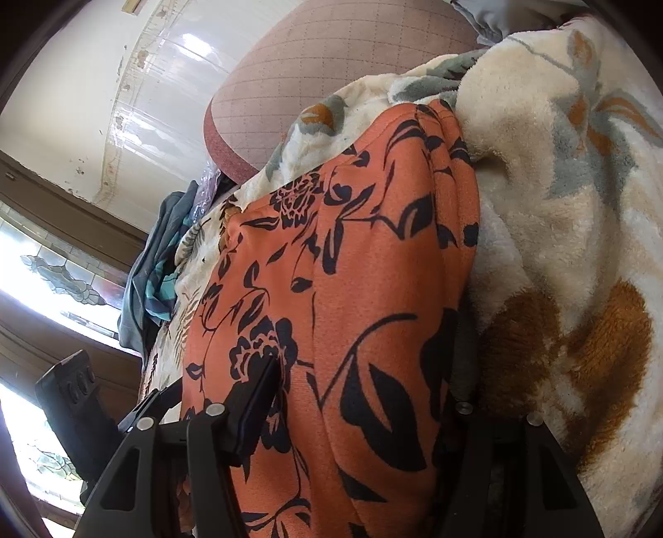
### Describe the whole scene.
Orange fabric printed with black flowers and leaves lies in front of a black gripper, next to a plush cream cloth with brown and grey patterns. Behind them are a rounded pink quilted item and some bluish-grey cloth. Bright patterned glass in a brown frame is on the left, and the view is tilted.

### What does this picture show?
A black gripper is at a piece of orange cloth with a black floral pattern, with other fabrics piled around it.

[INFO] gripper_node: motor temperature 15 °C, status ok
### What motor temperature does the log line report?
The log line reports a motor temperature of 15 °C.

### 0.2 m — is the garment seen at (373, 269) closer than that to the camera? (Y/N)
Y.

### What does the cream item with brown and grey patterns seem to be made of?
Soft, plush fabric

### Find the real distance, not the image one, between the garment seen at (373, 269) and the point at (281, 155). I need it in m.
0.23 m.

